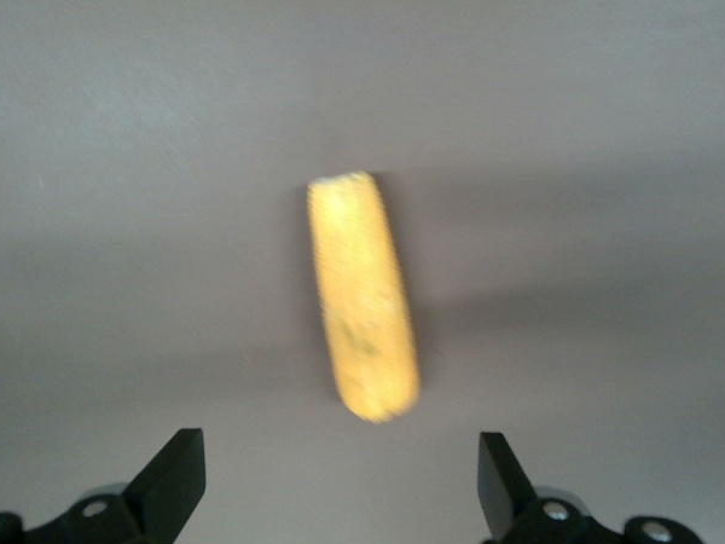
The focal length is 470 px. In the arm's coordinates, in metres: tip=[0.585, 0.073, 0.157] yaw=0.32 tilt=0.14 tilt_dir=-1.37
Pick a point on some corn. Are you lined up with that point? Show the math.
Corn: at (369, 336)
Going straight down, the gripper lands at: (358, 328)
Offset right in the picture ≈ 0.007 m
Offset up in the picture ≈ -0.005 m
Picture right, in the arm's axes = (cos(yaw), sin(yaw)) = (cos(0.32), sin(0.32)) = (0.949, 0.315)
Picture up, in the arm's axes = (-sin(yaw), cos(yaw)) = (-0.315, 0.949)
Move = offset right × picture right + offset up × picture up = 0.007 × (0.949, 0.315) + (-0.005) × (-0.315, 0.949) = (0.008, -0.003) m
Target = tip + move = (0.585, 0.073) + (0.008, -0.003) = (0.593, 0.070) m
Distance to move = √(0.008² + (-0.003)²) = 0.009 m
Lined up (within 0.02 m)? 0.009 < 0.02, so yes
